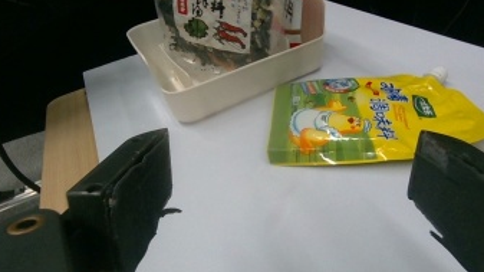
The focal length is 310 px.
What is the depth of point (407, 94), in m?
0.336
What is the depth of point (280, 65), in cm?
38.7
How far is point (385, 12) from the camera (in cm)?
152.4
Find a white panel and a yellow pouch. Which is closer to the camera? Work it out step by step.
White panel: pixel (231, 213), depth: about 26.7 cm
Yellow pouch: pixel (372, 118), depth: about 30.6 cm
Compare the depths: 26.7 < 30.6
Closer: white panel
